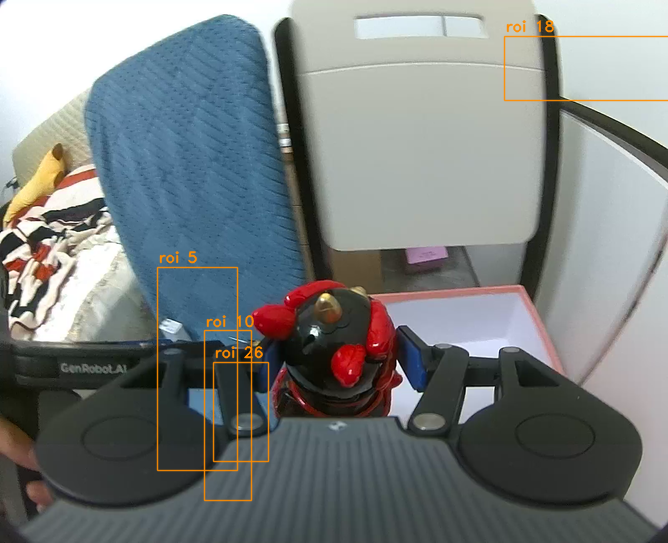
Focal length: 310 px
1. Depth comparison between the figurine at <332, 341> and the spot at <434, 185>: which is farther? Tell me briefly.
Looks like the spot at <434, 185>.
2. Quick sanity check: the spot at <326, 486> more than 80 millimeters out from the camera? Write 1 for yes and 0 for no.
0
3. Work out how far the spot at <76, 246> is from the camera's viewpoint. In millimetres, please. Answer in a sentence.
The depth is 607 millimeters.
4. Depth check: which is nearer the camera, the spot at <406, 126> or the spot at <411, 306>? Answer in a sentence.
That's the spot at <406, 126>.
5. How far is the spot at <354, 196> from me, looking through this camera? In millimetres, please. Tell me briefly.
Somewhere near 382 millimeters.
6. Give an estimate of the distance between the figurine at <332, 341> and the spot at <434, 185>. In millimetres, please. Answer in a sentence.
It comes to 304 millimeters.
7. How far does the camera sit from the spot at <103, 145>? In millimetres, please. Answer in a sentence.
It's about 384 millimeters away.
